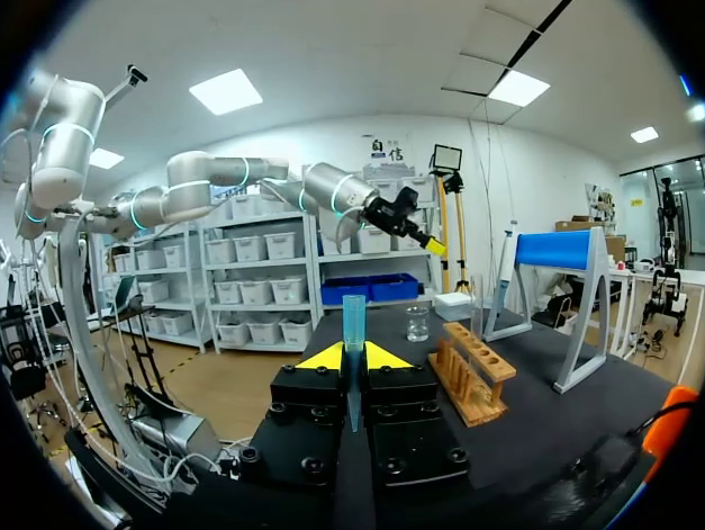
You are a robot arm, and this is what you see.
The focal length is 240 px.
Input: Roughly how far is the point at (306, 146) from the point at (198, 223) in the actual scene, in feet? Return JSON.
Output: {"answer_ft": 5.0}
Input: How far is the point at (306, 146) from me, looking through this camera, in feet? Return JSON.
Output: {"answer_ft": 8.3}
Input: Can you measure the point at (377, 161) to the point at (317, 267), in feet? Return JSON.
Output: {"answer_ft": 4.6}
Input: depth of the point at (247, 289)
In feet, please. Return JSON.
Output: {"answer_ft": 6.9}
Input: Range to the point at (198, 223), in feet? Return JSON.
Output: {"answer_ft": 7.3}
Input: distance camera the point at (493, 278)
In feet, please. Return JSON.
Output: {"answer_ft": 8.3}
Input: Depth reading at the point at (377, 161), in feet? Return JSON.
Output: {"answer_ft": 8.2}
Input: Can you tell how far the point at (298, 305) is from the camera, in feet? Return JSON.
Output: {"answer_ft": 6.9}
